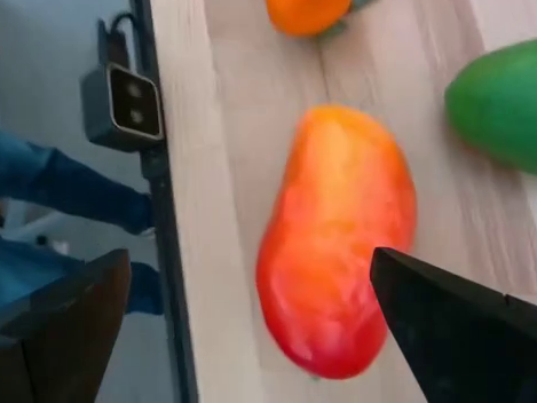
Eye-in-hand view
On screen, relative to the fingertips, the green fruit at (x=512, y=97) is higher.
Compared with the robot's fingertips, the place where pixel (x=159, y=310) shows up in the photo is lower.
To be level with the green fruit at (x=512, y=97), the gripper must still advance 0.039 m.
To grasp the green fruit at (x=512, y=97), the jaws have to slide right.
